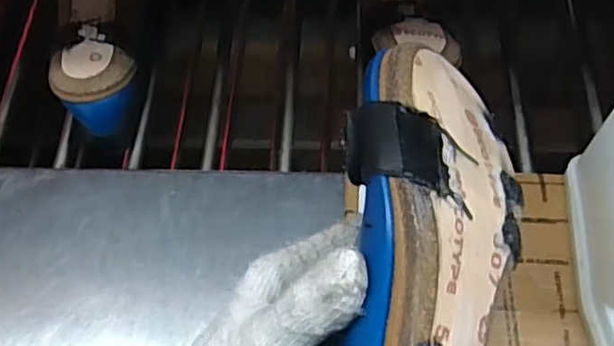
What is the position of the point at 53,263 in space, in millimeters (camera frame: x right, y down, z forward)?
(-179, 64, 439)

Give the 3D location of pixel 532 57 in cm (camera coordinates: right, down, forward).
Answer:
(37.1, -18.9, 106.3)

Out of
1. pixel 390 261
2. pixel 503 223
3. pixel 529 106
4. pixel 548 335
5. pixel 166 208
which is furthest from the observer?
pixel 529 106

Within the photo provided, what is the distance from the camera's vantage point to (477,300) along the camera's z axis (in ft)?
0.788

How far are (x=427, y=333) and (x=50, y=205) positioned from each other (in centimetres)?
33.5

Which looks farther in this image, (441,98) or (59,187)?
(59,187)

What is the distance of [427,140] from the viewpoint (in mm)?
237

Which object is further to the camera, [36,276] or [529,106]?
[529,106]

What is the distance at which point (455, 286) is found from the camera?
0.750 ft

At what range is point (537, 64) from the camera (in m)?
1.063

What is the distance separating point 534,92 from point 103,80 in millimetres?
796

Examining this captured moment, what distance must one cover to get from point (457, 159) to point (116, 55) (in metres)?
0.339

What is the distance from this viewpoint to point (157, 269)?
1.419 feet

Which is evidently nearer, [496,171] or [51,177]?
[496,171]

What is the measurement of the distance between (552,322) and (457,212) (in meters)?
0.208

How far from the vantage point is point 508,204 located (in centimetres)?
26.6

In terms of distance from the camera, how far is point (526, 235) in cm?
43.0

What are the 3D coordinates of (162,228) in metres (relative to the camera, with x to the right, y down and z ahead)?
(-0.103, 0.039, 0.448)

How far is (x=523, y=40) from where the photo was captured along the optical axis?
1065 mm

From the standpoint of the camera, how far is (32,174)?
475mm

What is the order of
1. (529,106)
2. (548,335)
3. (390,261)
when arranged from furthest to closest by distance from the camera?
(529,106)
(548,335)
(390,261)

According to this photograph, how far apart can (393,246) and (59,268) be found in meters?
0.299
